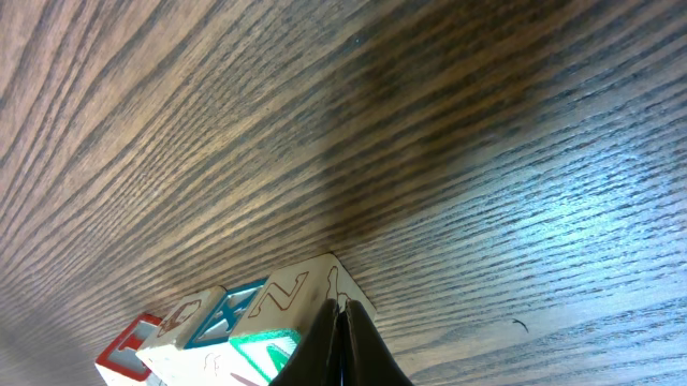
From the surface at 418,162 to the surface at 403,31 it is 31 mm.
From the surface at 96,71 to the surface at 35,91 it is 34 mm.
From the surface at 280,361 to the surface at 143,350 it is 73 mm.
